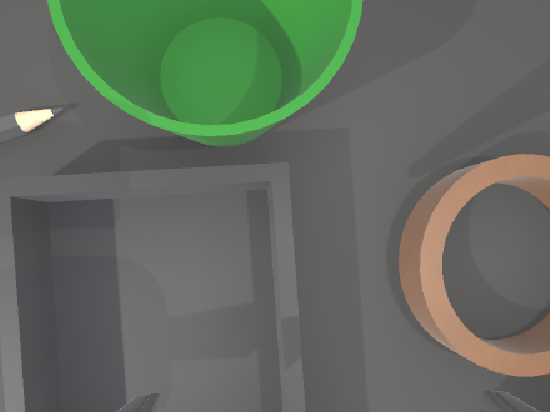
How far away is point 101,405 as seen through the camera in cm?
18.0

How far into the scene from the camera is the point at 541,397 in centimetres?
19.9

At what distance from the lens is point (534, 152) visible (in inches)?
8.11

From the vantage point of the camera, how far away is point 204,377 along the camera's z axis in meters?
0.184

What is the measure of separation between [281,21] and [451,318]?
14.2 centimetres

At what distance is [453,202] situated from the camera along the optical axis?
6.94 inches

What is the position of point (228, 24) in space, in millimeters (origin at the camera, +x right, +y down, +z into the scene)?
(-21, -82, 194)

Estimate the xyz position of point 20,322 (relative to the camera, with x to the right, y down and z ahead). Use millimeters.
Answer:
(-94, 43, 152)

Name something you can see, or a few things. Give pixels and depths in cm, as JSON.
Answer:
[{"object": "cup", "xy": [206, 21], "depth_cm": 19.3}, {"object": "tray", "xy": [156, 328], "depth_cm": 18.4}]

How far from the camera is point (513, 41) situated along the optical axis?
20.9 cm

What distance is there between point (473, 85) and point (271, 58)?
9.8 centimetres

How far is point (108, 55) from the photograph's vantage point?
0.138 metres

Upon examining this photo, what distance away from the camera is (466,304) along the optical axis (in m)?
0.199
